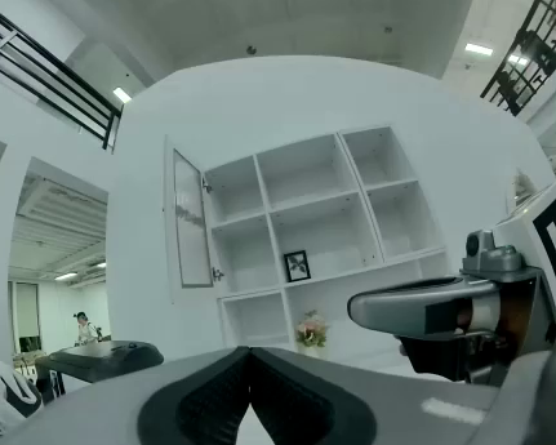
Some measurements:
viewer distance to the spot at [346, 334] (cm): 84
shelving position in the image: [275, 191]
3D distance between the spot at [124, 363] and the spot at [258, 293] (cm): 65
